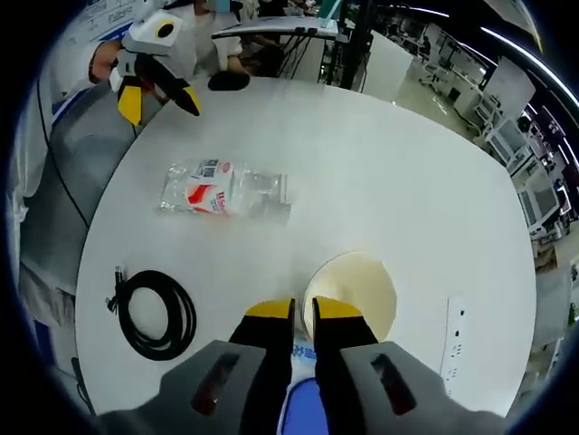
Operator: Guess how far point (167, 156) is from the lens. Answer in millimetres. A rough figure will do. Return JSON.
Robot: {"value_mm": 244}
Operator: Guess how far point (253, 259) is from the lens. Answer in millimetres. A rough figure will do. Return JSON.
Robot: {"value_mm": 194}
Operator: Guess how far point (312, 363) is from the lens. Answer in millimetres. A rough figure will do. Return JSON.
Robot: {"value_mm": 141}
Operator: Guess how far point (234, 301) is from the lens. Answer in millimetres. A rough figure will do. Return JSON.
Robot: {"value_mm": 171}
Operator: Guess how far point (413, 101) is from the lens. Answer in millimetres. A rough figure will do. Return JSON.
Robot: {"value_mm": 2123}
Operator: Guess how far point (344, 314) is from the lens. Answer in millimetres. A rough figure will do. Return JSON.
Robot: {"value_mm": 81}
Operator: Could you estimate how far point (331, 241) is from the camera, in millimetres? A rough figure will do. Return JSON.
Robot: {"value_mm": 213}
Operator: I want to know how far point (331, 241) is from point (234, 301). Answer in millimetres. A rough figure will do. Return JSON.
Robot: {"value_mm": 124}
